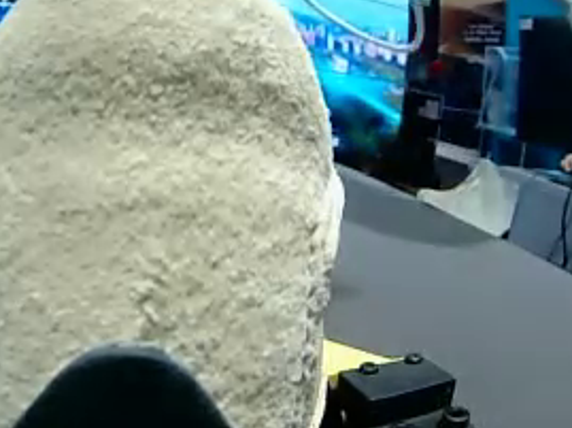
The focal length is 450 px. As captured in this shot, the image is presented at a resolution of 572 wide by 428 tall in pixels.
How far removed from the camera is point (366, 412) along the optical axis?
7.9cm

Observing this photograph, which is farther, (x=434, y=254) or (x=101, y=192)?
(x=434, y=254)

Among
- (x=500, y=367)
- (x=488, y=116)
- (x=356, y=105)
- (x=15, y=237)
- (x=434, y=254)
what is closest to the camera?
(x=15, y=237)

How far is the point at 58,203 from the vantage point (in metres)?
0.06

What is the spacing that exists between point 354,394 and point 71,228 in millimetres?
61

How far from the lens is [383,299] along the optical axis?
246 millimetres

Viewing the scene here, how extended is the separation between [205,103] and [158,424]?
4.4 centimetres

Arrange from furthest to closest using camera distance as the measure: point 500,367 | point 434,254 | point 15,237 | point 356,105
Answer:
point 356,105 → point 434,254 → point 500,367 → point 15,237

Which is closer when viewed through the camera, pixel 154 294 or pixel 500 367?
pixel 154 294

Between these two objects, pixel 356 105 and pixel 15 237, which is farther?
pixel 356 105

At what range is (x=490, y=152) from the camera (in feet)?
7.70

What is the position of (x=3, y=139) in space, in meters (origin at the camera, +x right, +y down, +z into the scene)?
(-0.039, -0.010, 0.053)

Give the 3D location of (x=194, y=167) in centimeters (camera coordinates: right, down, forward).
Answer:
(-1.3, -0.7, 6.1)

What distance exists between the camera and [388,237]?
35.3 centimetres

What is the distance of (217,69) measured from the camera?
6.2 centimetres

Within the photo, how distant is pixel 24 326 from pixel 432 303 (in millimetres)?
235

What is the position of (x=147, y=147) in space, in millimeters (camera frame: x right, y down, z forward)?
(-19, -9, 59)

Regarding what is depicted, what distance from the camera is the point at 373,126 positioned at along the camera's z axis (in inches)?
112.60

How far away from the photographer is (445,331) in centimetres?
21.9

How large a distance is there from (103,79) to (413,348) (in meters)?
0.19

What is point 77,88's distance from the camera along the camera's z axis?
0.06 m

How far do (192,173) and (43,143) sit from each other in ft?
0.07
